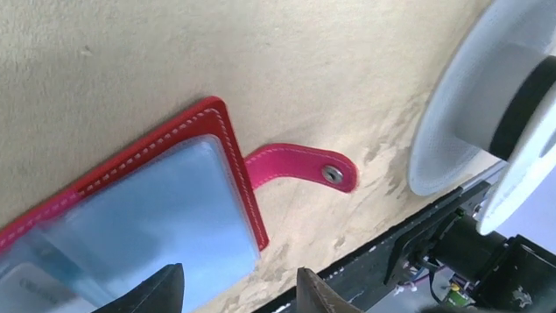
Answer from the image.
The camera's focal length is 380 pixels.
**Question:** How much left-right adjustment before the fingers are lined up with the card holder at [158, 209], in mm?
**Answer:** It comes to 29mm left.

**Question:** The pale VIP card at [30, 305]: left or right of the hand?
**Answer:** Should be left.

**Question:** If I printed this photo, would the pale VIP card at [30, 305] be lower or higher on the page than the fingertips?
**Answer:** The pale VIP card at [30, 305] is lower in the photo.

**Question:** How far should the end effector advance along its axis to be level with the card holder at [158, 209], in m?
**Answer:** Something like 0.012m.

